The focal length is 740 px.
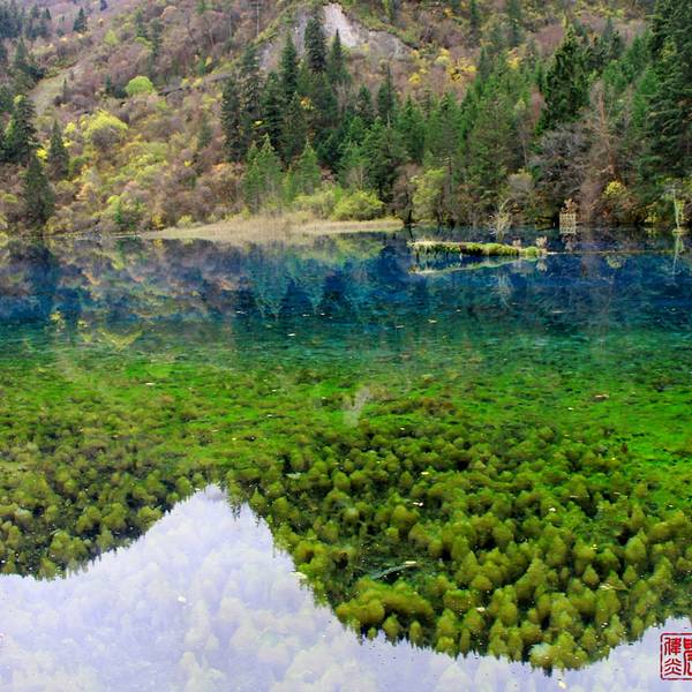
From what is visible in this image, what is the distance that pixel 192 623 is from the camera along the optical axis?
21.2 ft

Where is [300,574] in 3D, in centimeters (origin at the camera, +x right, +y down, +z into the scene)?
(-43, 216, 701)

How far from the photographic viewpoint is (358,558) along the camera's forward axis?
716cm

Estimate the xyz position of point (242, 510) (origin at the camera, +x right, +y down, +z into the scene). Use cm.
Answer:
(-118, 189, 852)

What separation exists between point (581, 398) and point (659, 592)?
5501 mm

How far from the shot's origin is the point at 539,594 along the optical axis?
20.4 ft

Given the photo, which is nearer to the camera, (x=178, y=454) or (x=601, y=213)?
(x=178, y=454)

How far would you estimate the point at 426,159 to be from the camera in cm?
6781

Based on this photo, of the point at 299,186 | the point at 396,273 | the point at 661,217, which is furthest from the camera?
the point at 299,186

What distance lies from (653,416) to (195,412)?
22.7 feet

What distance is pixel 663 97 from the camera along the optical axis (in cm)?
4159

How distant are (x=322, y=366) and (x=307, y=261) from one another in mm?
25611

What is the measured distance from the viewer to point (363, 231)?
69062 millimetres

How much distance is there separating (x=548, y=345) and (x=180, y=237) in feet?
214

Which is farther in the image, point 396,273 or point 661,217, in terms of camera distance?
point 661,217

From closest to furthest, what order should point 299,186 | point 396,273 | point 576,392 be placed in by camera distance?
point 576,392
point 396,273
point 299,186

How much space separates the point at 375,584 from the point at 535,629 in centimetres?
148

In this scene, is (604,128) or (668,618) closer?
(668,618)

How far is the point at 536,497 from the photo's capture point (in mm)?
7996

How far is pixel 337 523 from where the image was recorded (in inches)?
308

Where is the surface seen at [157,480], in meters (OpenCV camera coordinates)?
(-2.32, 1.65, 9.14)

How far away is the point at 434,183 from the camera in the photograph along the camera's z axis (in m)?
65.3

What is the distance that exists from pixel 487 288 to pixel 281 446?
17.2 m
